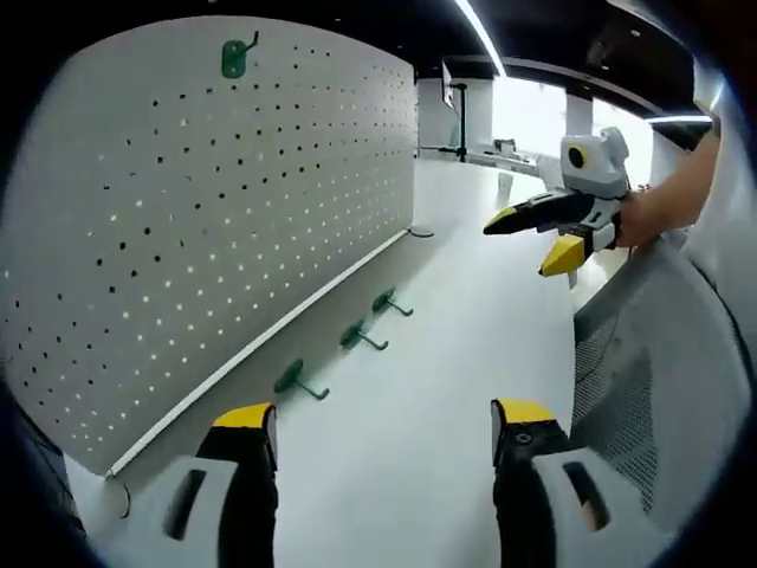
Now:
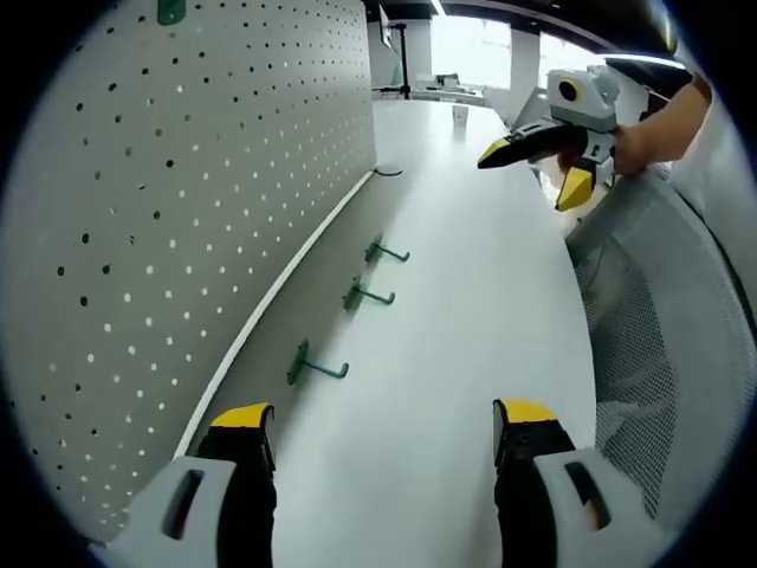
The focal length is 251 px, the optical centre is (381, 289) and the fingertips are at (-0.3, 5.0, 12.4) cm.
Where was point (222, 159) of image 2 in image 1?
[265, 199]
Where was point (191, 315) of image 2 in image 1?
[194, 328]
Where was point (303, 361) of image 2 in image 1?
[294, 378]
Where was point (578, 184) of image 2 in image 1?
[567, 249]
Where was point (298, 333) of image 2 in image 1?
[297, 356]
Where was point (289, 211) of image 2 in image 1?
[316, 253]
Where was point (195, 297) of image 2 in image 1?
[203, 314]
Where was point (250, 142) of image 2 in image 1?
[290, 189]
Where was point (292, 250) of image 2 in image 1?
[313, 288]
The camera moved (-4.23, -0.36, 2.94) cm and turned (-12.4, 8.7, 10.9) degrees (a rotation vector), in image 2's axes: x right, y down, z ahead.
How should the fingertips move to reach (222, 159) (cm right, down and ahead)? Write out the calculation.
Match in image 1: (265, 199)
Lens distortion: too large to triangulate
Depth: about 15.2 cm
Right of the camera: about -12.8 cm
Down from the camera: about -10.5 cm
From the fingertips = (right, down, depth) - fingertips = (-12.8, -10.5, 15.2) - (-0.3, 5.0, 12.4) = (-12.5, -15.5, 2.8) cm
Would the fingertips close on that exact spot? no
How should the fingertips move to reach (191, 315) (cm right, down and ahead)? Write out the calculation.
Match in image 1: (194, 328)
Lens distortion: too large to triangulate
Depth: about 15.8 cm
Right of the camera: about -15.3 cm
Down from the camera: about 2.1 cm
From the fingertips = (right, down, depth) - fingertips = (-15.3, 2.1, 15.8) - (-0.3, 5.0, 12.4) = (-15.0, -2.9, 3.4) cm
Would the fingertips close on that exact spot? no
